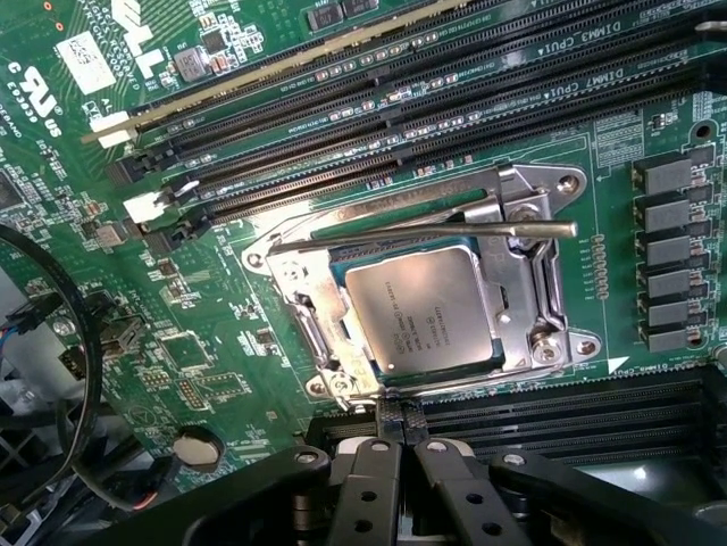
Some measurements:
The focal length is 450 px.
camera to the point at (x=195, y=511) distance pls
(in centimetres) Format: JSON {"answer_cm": 7.9}
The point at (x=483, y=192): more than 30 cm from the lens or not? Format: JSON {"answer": false}
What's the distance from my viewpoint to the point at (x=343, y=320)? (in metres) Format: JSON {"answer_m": 0.144}
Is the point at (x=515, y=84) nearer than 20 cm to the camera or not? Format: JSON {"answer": true}
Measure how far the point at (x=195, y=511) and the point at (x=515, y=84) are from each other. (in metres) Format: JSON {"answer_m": 0.114}
